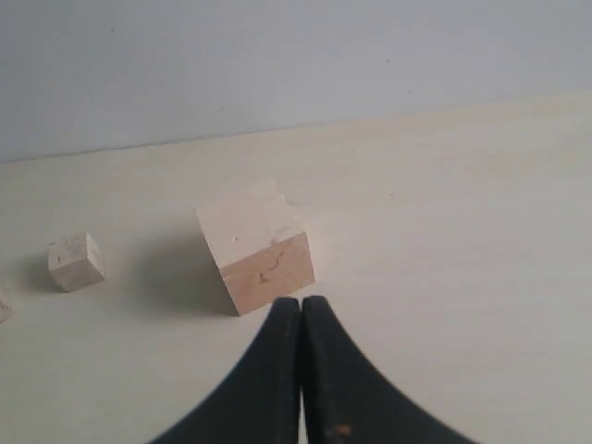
Question: fingers to the large pale cube at column 254, row 244 how far
A rough figure will do.
Answer: Roughly 11 in.

Question: Is the tiniest cube at column 77, row 262 sitting left or right of the fingertips?
Answer: Left.

Question: In this picture, how far from the camera is the tiniest cube at column 77, row 262? A rough figure will do.
Answer: Roughly 18 in.

